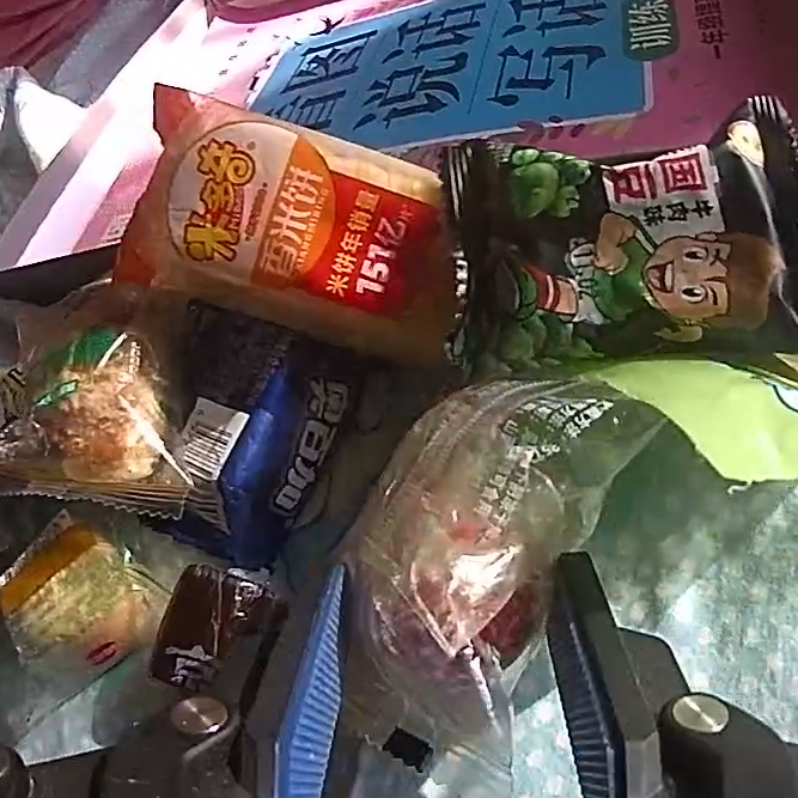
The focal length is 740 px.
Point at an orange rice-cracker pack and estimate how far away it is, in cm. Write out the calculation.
Pixel: (304, 231)
Edge pixels: (274, 320), (327, 137)
Span in pixels = √((327 - 274)² + (320 - 137)²) = 191 px
Actual span ≈ 4.0 cm
Distance from the camera = focal length · actual span / span in pixels = 740 · 4.0 / 191 = 15.5 cm
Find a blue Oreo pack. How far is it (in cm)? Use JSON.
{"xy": [270, 397], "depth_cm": 16.4}
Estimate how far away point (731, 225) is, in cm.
12.0
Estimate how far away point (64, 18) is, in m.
0.583
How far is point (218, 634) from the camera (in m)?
0.142
